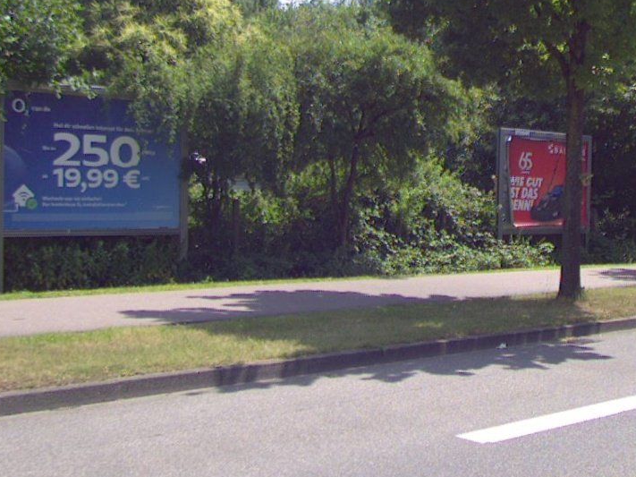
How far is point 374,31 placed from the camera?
60.3ft

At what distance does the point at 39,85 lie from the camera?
55.4 ft

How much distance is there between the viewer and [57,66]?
17198 millimetres

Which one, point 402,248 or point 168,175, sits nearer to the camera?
point 168,175

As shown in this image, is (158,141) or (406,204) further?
(406,204)

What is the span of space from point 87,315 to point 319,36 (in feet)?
32.9

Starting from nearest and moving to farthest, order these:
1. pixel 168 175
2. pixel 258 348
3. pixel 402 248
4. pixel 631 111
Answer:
pixel 258 348 < pixel 168 175 < pixel 402 248 < pixel 631 111

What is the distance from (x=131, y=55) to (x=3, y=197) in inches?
146

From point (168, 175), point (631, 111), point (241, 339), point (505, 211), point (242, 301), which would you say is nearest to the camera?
point (241, 339)

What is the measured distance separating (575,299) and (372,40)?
8.01m

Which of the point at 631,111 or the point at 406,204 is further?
the point at 631,111

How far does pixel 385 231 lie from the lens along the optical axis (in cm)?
2205

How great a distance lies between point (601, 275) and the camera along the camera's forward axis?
61.7 ft

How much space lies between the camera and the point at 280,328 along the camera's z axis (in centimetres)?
1063

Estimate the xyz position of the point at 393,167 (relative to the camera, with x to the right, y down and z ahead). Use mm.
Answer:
(1828, -1644, 21379)

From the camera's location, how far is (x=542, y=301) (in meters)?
13.9

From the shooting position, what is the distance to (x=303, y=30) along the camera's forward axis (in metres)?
19.4

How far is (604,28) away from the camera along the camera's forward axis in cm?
1391

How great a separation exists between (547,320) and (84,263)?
9.70 metres

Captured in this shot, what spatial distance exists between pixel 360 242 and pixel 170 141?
591 cm

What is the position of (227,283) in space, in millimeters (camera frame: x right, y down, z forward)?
(-1546, 732, 15388)

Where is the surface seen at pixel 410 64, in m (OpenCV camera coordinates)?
(1.94, -3.46, 18.32)

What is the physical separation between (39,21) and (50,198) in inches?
129
